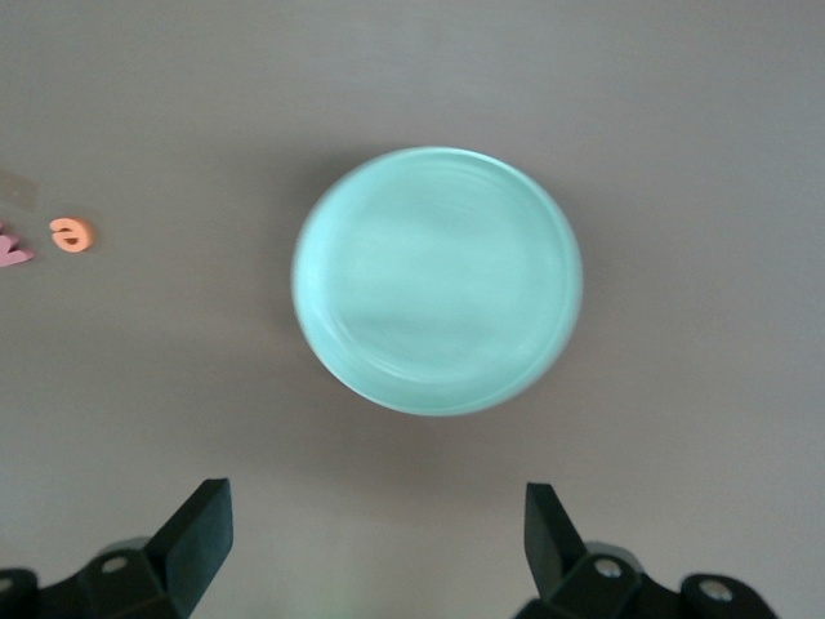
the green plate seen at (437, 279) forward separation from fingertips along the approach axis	8.4in
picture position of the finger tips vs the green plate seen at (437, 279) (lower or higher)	Lower
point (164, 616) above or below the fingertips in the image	Below
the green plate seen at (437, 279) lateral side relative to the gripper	Right
